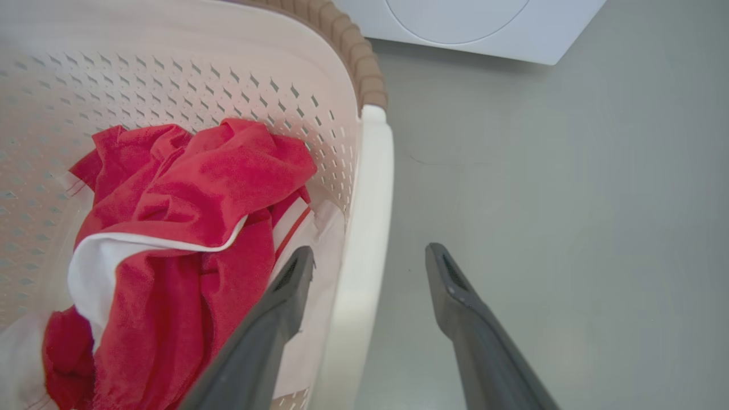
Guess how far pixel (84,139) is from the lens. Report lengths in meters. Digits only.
0.212
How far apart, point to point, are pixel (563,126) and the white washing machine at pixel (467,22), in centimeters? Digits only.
12.4
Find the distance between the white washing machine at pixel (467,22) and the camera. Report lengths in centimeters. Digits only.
24.1
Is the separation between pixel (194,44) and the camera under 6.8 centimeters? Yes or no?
No.
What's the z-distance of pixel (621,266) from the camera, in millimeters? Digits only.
209
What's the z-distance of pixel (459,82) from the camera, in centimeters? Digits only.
26.3
